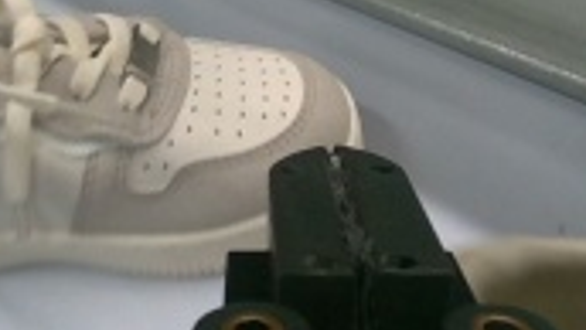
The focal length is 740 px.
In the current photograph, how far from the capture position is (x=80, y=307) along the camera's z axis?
20.9 cm

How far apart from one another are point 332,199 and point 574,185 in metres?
0.150

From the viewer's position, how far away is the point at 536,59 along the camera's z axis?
25.2 cm

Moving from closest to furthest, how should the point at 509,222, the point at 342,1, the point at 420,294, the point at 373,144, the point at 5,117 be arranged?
the point at 420,294 < the point at 5,117 < the point at 509,222 < the point at 373,144 < the point at 342,1

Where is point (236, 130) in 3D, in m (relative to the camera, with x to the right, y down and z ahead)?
(-0.015, -0.009, 0.193)

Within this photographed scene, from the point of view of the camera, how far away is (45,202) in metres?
0.188

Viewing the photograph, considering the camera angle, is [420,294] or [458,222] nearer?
[420,294]

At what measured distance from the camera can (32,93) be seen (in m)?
0.162

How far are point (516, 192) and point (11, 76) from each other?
143mm

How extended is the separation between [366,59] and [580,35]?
7.5cm

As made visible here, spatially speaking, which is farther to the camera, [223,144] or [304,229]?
[223,144]

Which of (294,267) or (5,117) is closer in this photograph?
(294,267)

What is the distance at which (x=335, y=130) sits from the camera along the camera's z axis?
8.00 inches

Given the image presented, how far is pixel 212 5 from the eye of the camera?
300 mm

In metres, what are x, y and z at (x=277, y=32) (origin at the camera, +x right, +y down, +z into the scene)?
(-0.006, -0.051, 0.283)

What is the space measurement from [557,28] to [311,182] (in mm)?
198

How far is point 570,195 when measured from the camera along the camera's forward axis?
218 mm

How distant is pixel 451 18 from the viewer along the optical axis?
0.268m

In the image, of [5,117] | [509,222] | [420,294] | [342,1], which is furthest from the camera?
[342,1]

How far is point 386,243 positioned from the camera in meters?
0.080

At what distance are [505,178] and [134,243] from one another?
0.111 metres

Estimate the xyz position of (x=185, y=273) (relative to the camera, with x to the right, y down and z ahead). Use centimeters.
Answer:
(-3.0, 3.1, 20.7)
